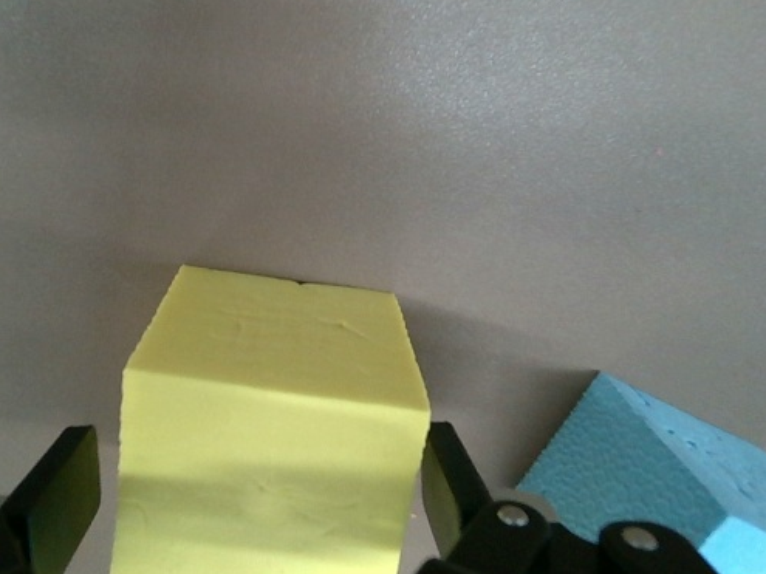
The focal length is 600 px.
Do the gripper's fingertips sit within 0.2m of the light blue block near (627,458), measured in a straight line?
Yes.

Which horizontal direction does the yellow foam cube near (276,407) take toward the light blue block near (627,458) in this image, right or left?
right

